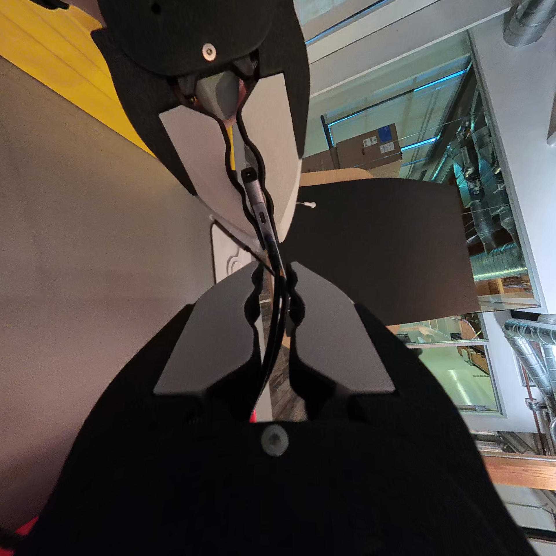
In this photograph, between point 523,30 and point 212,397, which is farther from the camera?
point 523,30

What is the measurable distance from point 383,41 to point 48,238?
3.73 meters

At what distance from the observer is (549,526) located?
10.862ft

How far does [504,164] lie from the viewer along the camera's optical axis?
2241 mm

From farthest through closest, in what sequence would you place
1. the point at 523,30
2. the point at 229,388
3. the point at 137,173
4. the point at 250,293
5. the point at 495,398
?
1. the point at 495,398
2. the point at 523,30
3. the point at 137,173
4. the point at 250,293
5. the point at 229,388

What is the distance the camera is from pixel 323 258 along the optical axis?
1.450ft

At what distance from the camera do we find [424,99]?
12.276 feet

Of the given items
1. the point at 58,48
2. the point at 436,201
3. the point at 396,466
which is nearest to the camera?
the point at 396,466

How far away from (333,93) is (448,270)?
11.507ft

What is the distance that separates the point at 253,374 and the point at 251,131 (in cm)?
12.1

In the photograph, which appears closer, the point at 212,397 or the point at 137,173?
the point at 212,397

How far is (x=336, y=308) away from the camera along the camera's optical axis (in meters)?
0.09

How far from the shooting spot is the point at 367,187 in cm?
46.3

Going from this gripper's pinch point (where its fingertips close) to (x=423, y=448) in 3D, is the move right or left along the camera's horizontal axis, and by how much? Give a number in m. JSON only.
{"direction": "right", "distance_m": 0.034}

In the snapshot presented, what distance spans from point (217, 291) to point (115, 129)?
14.15 inches

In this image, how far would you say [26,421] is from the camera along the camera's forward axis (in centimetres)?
20.4

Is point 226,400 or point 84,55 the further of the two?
point 84,55

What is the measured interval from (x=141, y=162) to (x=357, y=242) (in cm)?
39.2

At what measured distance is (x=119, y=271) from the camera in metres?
0.30

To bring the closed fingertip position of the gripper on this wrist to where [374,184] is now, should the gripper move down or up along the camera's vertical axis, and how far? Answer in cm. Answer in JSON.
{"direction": "up", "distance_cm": 18.1}

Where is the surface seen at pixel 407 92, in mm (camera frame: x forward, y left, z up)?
(3554, -1965, 2830)

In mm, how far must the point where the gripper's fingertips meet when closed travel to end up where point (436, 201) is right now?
518

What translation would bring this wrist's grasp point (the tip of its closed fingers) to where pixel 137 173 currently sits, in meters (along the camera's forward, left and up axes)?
(0.205, 0.209, 0.150)

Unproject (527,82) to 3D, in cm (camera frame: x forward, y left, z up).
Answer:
(219.0, -234.2, 183.6)

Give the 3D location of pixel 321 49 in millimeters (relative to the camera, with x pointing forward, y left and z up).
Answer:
(2714, -504, 2664)

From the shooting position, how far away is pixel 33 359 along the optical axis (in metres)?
0.21

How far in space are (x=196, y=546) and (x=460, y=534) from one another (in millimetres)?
43
